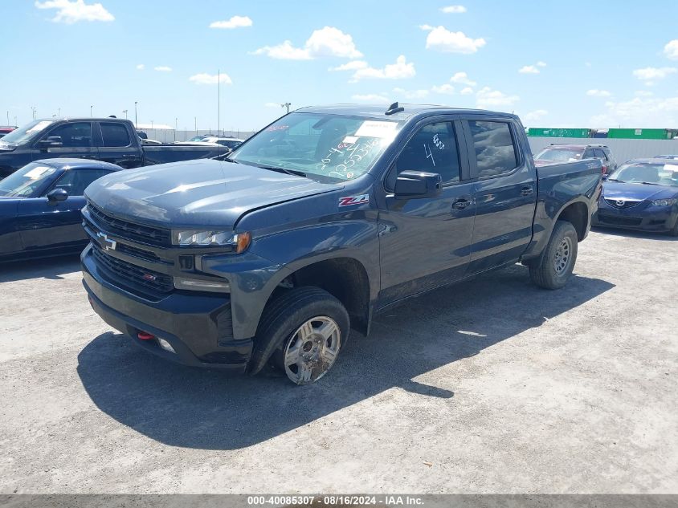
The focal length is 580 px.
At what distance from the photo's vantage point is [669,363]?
501 cm

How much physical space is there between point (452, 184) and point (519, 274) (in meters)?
3.23

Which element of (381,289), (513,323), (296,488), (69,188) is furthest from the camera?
(69,188)

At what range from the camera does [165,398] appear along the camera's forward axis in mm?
4005

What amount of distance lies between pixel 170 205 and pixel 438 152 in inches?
95.9

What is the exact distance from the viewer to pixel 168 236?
3.58 m

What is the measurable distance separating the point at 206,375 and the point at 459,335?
2.44 metres

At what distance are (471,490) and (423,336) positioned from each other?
2.30 metres

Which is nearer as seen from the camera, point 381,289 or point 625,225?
point 381,289

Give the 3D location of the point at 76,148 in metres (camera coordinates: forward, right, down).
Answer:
(11.00, -4.97, -1.99)

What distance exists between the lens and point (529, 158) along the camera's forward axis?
244 inches

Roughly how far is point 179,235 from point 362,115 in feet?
7.37

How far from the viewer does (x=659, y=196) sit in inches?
439

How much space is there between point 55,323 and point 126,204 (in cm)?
214

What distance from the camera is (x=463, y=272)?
5503 millimetres

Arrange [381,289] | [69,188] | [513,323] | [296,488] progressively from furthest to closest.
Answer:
[69,188], [513,323], [381,289], [296,488]

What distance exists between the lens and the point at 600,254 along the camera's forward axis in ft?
31.2

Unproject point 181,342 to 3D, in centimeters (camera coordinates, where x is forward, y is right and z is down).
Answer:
(362, -98, 55)

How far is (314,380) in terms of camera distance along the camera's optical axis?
14.2ft

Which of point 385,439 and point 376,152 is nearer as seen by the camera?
point 385,439

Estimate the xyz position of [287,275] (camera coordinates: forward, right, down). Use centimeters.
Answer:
(386, -34, 14)

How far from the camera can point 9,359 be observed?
453 centimetres
